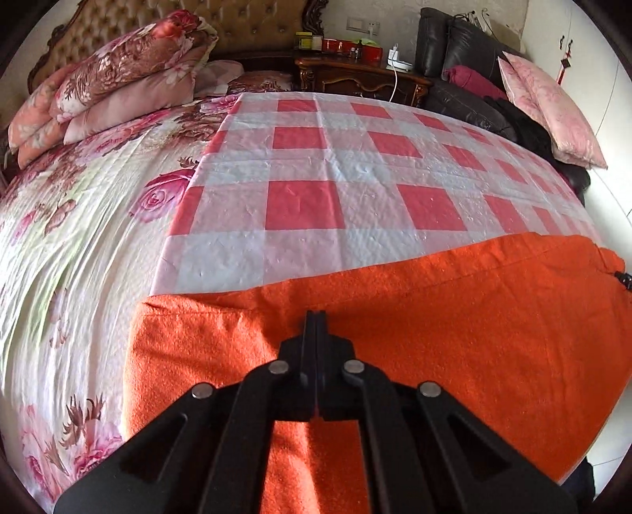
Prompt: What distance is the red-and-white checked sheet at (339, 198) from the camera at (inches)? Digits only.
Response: 7.6

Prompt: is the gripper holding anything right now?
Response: no, its jaws look closed and empty

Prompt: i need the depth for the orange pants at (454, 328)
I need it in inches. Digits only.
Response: 5.2

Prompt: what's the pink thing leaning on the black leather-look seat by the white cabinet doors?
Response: a cushion

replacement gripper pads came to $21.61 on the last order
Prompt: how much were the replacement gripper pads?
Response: The replacement gripper pads cost $21.61.

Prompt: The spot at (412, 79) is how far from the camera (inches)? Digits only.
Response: 29.7

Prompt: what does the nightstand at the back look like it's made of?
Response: dark brown wood

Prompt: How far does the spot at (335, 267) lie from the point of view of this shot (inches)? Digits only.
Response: 6.1

